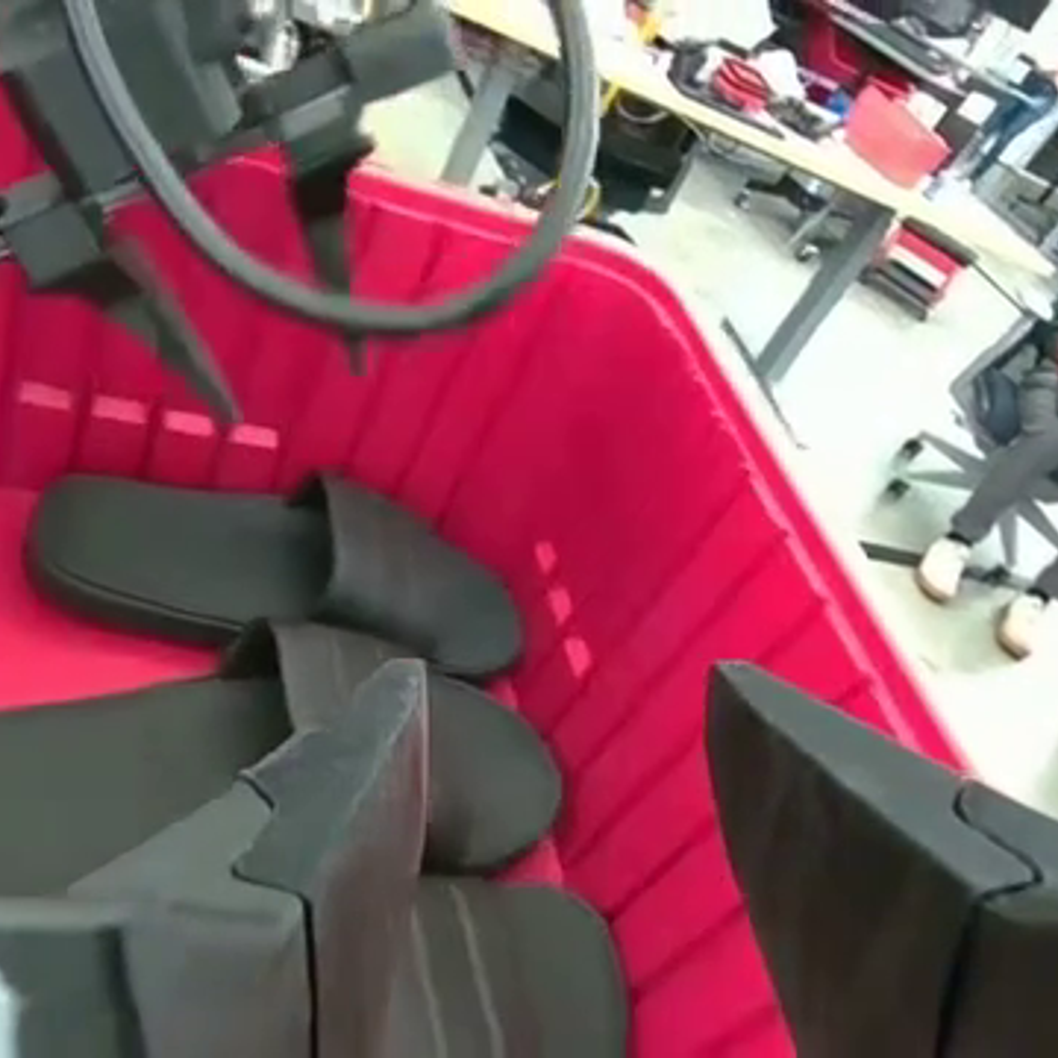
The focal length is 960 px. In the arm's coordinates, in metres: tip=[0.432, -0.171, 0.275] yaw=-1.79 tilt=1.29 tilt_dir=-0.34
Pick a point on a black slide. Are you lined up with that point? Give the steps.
Black slide: at (183, 562)
Where the gripper would land, going straight down: below the image
Offset right in the image ≈ -0.053 m
Offset up in the image ≈ 0.256 m
Image right, in the arm's axes = (cos(yaw), sin(yaw)) = (cos(-1.79), sin(-1.79)) = (-0.217, -0.976)
Image up, in the arm's axes = (-sin(yaw), cos(yaw)) = (0.976, -0.217)
Move = offset right × image right + offset up × image up = -0.053 × (-0.217, -0.976) + 0.256 × (0.976, -0.217) = (0.261, -0.004) m
Goal = tip + move = (0.432, -0.171) + (0.261, -0.004) = (0.693, -0.175) m
Length of the move = √(0.261² + (-0.004)²) = 0.261 m
Lined up (within 0.02 m)? 0.261 ≥ 0.02, so no
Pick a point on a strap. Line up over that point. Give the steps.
Strap: at (392, 559)
Where the gripper would land, going straight down: below the image
Offset right in the image ≈ 0.037 m
Offset up in the image ≈ 0.272 m
Image right, in the arm's axes = (cos(yaw), sin(yaw)) = (cos(-1.79), sin(-1.79)) = (-0.217, -0.976)
Image up, in the arm's axes = (-sin(yaw), cos(yaw)) = (0.976, -0.217)
Move = offset right × image right + offset up × image up = 0.037 × (-0.217, -0.976) + 0.272 × (0.976, -0.217) = (0.257, -0.095) m
Goal = tip + move = (0.432, -0.171) + (0.257, -0.095) = (0.689, -0.266) m
Length of the move = √(0.257² + (-0.095)²) = 0.274 m
Already lined up (within 0.02 m)? 0.274 ≥ 0.02, so no
